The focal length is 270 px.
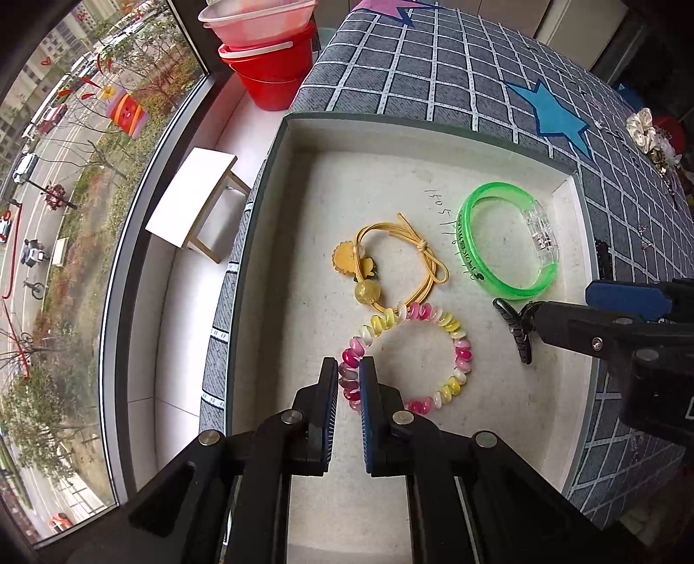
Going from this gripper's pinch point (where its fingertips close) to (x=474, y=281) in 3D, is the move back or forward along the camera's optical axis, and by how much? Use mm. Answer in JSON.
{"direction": "forward", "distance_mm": 20}

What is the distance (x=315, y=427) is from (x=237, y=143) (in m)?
1.068

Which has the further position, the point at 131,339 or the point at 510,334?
the point at 131,339

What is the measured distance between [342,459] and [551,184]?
24.6 centimetres

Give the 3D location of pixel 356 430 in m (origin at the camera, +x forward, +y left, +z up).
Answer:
(0.140, -0.004, -0.077)

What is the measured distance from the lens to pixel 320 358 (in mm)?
147

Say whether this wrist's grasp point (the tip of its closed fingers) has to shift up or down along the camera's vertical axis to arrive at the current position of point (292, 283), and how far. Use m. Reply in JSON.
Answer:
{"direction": "up", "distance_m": 0.042}

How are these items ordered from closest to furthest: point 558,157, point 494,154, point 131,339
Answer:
1. point 494,154
2. point 558,157
3. point 131,339

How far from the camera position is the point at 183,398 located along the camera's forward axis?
0.698m

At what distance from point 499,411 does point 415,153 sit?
0.584ft

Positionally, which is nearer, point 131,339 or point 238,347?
point 238,347

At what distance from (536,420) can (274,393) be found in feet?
0.571

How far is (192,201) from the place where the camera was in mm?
580

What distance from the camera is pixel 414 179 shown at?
0.162m

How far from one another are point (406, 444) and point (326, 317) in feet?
0.296

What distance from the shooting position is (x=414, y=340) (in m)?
0.146

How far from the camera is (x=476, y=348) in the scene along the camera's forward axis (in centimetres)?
14.4

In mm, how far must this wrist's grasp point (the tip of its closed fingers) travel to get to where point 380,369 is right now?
22

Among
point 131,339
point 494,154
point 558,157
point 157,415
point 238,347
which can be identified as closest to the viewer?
point 238,347

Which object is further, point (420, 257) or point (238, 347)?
point (420, 257)

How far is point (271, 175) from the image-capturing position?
0.450 feet

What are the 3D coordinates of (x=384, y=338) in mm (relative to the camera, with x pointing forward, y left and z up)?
(146, -19, -23)

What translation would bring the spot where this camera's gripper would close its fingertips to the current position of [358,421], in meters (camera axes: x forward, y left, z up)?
(0.011, -0.005, -0.036)

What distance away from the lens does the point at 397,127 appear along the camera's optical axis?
140 mm

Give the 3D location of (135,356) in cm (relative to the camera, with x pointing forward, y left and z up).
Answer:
(61.5, 66.2, -18.7)

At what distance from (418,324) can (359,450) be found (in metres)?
0.082

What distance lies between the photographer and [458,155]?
154mm
